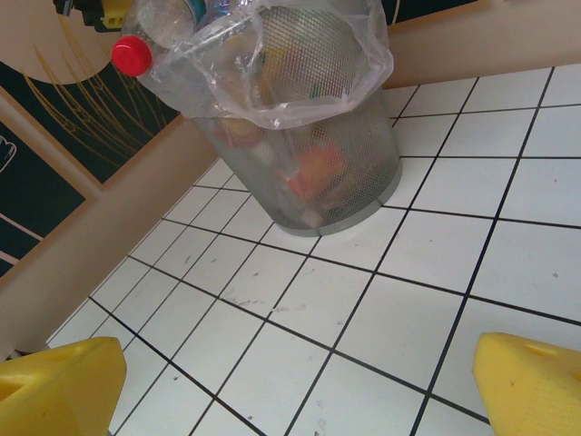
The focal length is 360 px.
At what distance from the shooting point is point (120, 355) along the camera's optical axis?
9.2 centimetres

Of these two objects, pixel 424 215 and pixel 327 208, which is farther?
pixel 327 208

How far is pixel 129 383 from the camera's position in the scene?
46.1 cm

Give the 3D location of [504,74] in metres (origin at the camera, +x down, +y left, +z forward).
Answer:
(-0.226, -0.330, 0.548)

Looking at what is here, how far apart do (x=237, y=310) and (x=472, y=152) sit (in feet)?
1.210

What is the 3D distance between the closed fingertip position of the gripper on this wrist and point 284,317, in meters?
0.336

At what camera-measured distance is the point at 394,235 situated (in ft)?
1.411

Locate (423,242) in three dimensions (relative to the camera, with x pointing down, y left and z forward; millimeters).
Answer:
(23, -150, 404)

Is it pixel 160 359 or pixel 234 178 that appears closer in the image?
pixel 160 359

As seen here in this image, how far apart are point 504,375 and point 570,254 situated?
315 millimetres

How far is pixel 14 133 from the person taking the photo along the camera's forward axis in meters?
0.617

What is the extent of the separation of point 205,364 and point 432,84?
1.883ft

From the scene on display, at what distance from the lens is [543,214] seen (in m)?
0.359

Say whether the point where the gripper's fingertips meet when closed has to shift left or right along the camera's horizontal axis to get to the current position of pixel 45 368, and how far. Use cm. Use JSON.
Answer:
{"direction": "left", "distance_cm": 5.1}

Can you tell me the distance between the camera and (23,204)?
0.636 metres

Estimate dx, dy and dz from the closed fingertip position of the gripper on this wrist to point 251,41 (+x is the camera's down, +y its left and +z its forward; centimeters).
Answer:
(-18.4, 3.4, 20.4)

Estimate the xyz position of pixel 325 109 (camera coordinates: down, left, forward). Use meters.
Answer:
(-0.108, -0.034, 0.345)

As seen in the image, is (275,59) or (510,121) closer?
(275,59)

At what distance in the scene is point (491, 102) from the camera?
519mm

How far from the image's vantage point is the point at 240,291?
0.487m

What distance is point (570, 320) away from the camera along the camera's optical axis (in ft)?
0.937

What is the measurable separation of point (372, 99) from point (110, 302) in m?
0.534

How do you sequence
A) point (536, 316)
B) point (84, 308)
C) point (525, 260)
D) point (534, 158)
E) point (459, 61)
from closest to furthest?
1. point (536, 316)
2. point (525, 260)
3. point (534, 158)
4. point (459, 61)
5. point (84, 308)

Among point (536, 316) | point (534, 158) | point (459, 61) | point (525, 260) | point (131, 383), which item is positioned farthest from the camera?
point (459, 61)

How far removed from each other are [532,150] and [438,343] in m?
0.269

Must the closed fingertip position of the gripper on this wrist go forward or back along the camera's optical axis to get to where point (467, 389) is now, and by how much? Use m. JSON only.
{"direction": "forward", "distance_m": 0.192}

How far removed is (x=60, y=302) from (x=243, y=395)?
0.514 meters
